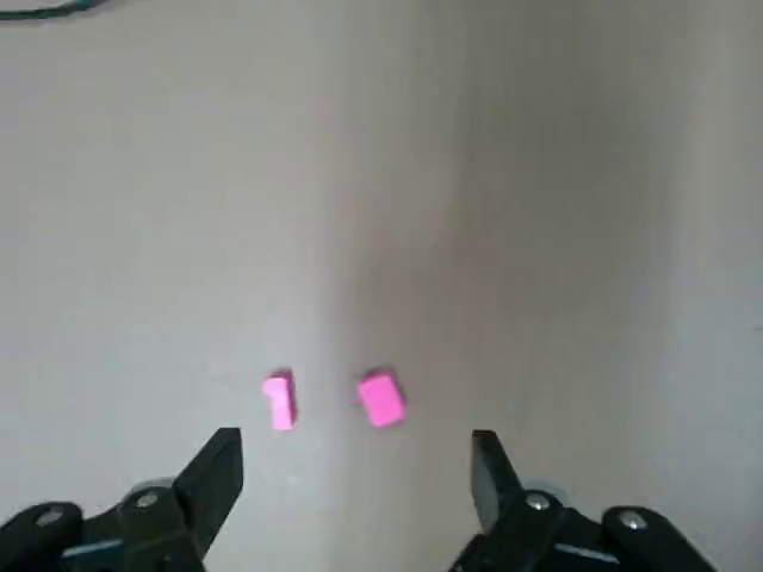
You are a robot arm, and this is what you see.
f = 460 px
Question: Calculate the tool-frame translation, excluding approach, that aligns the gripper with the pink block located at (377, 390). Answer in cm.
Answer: right 0.1 cm, down 3.6 cm

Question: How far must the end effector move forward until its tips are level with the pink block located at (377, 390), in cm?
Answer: 15.7 cm

